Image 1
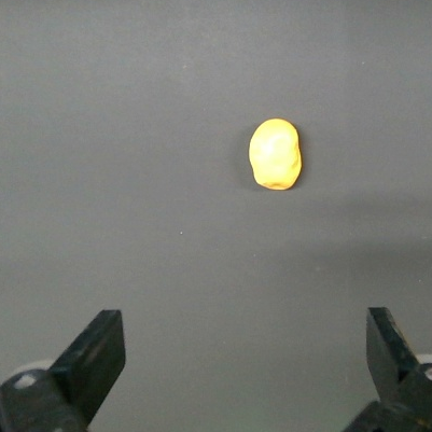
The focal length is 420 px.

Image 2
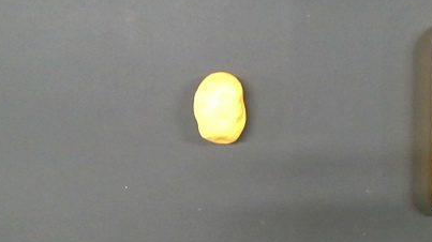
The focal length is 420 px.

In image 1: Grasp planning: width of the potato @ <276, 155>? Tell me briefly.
6.8 cm wide.

